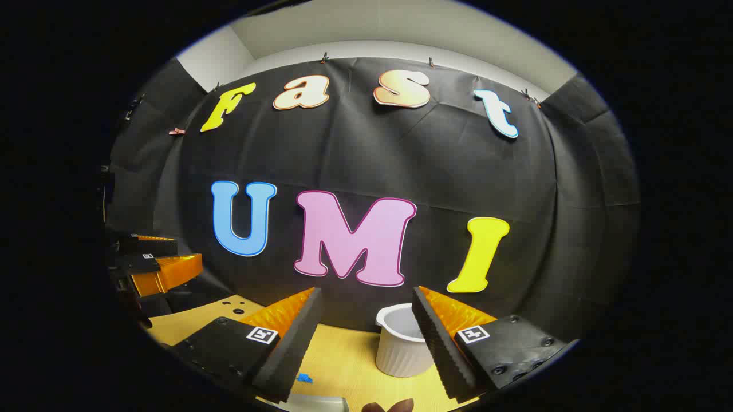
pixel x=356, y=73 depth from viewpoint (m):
0.48
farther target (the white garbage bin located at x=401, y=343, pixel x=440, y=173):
pixel x=440, y=173
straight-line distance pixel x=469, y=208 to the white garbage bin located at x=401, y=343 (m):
0.44
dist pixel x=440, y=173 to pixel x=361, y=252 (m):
0.34
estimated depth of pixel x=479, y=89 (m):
0.43
